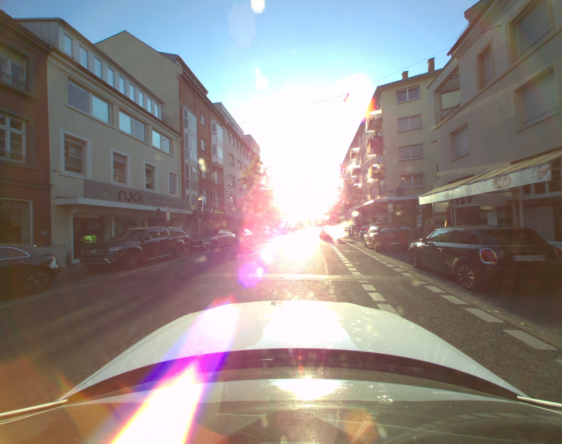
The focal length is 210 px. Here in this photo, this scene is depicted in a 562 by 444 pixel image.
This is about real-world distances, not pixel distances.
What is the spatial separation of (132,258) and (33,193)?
17.0ft

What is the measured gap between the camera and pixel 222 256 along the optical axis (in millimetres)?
12691

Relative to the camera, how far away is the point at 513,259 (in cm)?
428

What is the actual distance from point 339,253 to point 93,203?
1281cm

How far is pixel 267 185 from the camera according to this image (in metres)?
27.7

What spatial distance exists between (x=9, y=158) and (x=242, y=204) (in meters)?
27.2

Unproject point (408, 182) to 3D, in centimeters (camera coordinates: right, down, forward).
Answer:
(1332, -404, 2259)

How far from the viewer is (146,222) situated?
14874 millimetres

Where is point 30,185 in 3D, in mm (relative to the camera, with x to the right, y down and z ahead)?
(-10735, -1454, 8876)

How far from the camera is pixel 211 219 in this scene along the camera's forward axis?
73.7ft

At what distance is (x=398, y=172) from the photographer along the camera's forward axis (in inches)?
892

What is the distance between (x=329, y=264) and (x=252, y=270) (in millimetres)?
3220

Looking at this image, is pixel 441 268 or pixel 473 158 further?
pixel 473 158

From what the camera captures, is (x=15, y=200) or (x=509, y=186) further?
(x=15, y=200)

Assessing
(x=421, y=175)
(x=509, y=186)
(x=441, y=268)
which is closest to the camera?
(x=441, y=268)

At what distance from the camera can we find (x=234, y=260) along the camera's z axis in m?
10.6

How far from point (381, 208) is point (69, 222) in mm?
26882

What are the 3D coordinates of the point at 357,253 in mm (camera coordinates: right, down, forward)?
(4189, 1842, 12096)

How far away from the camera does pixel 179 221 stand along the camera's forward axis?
61.0 feet

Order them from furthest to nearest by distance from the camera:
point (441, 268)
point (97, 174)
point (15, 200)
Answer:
point (97, 174) → point (15, 200) → point (441, 268)

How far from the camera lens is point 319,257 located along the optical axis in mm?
10384

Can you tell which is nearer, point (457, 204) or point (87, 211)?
point (87, 211)

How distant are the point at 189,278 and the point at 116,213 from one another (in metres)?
8.67
